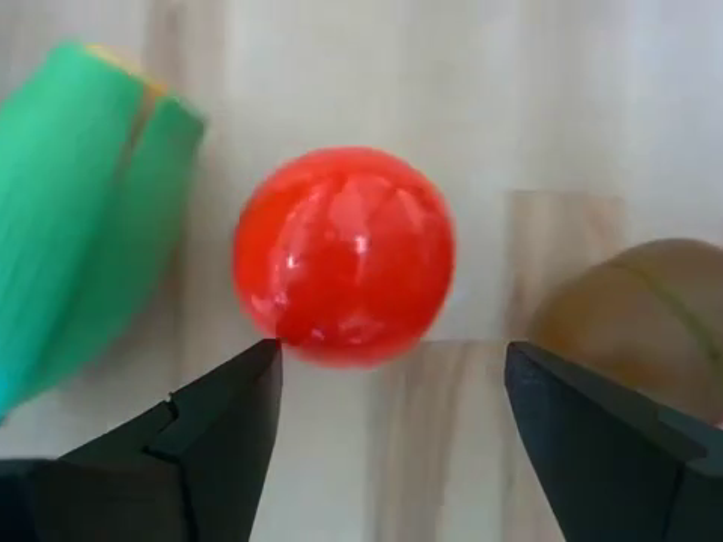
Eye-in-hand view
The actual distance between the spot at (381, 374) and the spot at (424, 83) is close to 4 inches.
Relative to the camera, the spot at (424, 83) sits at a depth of 6 inches.
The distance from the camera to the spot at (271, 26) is 6 inches.
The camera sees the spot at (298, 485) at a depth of 5 inches.
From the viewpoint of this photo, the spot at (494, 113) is 6 inches away.
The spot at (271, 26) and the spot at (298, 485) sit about 5 inches from each other.
